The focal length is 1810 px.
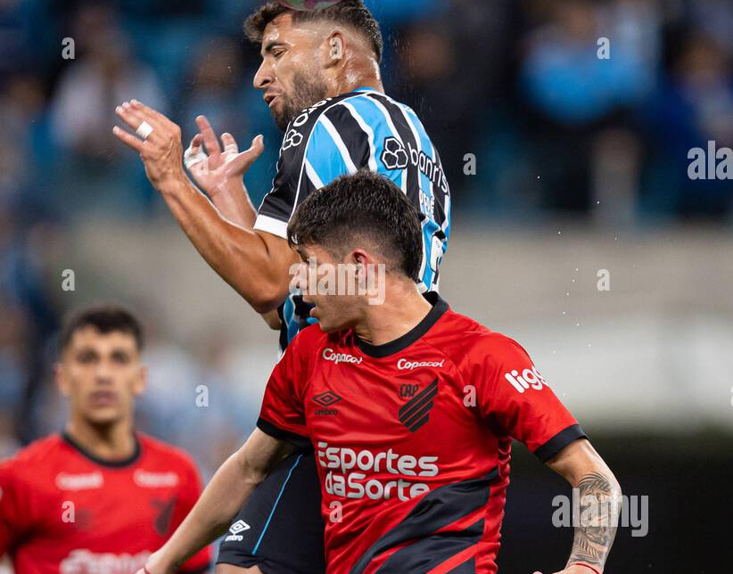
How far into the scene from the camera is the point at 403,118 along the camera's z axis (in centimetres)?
558

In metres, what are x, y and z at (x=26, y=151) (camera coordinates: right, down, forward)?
(-2.09, -0.84, 11.16)

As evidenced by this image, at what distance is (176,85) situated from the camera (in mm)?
10321

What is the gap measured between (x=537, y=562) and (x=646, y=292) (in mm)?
1690

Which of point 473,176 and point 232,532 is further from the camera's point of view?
point 473,176

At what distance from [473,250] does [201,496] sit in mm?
5050

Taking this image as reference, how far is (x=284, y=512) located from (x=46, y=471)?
172cm

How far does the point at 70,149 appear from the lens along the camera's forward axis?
1086 cm

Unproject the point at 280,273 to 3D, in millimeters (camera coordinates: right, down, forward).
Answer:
(-255, -41, 5385)

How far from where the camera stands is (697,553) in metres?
9.11

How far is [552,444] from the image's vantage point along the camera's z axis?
474 centimetres

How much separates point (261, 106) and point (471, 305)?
2046mm

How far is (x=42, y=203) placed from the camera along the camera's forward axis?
10.9 metres

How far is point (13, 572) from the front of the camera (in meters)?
6.81

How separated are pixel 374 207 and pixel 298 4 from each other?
1.11 m

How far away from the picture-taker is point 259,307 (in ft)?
17.9

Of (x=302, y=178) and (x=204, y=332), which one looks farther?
(x=204, y=332)

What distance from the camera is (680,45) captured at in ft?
36.4

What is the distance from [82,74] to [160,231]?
4.11 feet

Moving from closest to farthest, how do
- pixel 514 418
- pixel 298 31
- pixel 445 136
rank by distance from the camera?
1. pixel 514 418
2. pixel 298 31
3. pixel 445 136

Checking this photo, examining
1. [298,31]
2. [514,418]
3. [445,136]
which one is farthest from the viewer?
[445,136]

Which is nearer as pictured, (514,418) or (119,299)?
(514,418)

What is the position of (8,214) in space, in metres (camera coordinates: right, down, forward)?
(-2.17, -0.44, 10.98)
